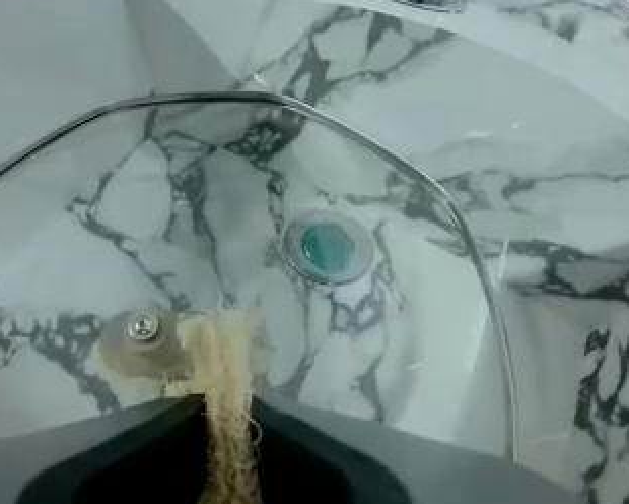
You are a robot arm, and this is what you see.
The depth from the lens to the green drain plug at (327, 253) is 202 mm.
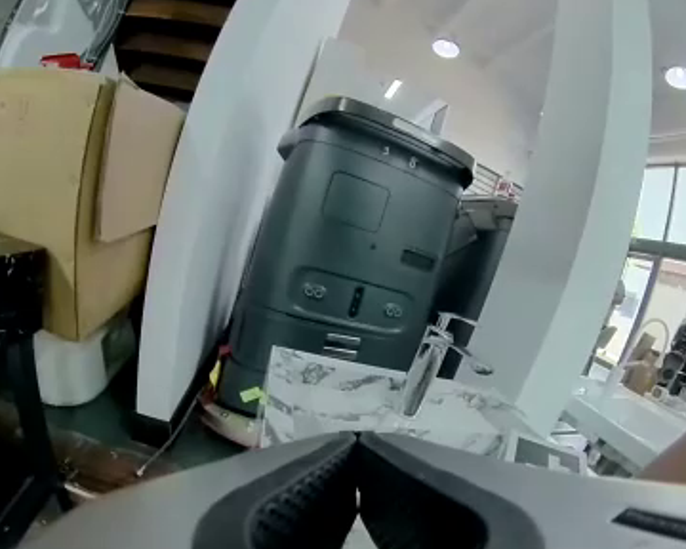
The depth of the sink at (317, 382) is 426 mm.
